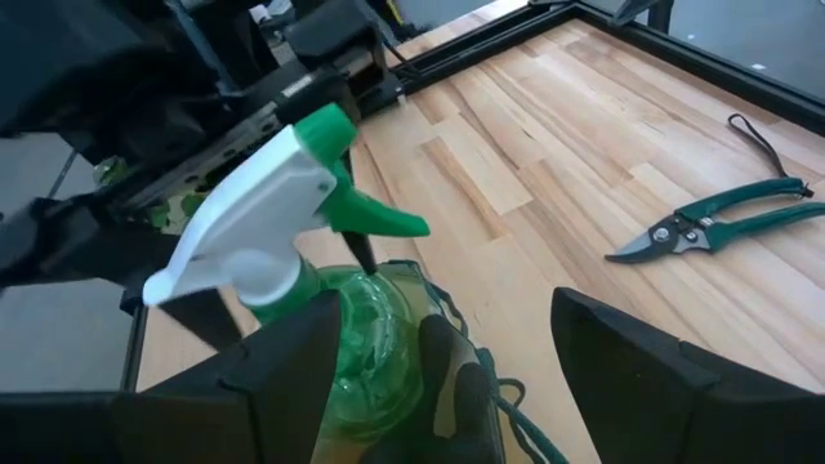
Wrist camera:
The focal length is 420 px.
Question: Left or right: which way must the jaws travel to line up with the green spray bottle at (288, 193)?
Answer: left

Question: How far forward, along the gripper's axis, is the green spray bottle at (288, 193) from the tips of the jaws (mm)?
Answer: 26 mm

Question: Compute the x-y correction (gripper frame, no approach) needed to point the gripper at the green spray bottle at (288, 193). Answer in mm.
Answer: 47 mm left and 23 mm up

